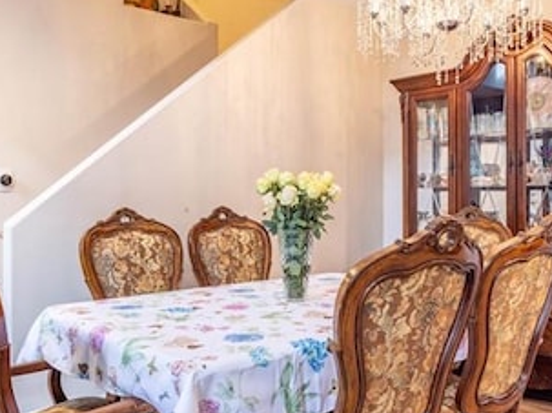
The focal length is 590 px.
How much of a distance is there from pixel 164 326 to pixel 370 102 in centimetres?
330

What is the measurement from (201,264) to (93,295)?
2.13ft

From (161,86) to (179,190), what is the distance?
1360mm

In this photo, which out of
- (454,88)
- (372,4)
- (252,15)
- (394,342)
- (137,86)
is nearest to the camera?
(394,342)

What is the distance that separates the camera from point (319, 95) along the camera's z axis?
4.49 meters

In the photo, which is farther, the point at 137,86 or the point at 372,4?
the point at 137,86

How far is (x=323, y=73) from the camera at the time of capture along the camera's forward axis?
178 inches

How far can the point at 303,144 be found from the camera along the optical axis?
441cm

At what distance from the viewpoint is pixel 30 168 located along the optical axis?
392 centimetres

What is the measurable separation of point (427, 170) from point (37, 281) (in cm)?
255

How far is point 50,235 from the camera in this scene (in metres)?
3.11

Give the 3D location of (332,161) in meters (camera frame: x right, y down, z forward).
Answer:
(0.43, -0.35, 4.57)

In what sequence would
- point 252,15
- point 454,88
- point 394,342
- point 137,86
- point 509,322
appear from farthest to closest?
point 252,15
point 137,86
point 454,88
point 509,322
point 394,342

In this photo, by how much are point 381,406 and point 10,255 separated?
7.24 feet

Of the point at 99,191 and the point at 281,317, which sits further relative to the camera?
the point at 99,191

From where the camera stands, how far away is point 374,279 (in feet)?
4.56

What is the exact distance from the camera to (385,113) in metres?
4.90

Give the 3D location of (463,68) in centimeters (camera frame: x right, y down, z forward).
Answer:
(117, -87, 378)

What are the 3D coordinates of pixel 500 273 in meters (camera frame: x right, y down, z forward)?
(0.65, 0.20, 1.76)

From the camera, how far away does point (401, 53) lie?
4.75m

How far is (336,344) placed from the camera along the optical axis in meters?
1.40

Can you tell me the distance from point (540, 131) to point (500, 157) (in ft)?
0.91

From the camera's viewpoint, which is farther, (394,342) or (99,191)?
(99,191)
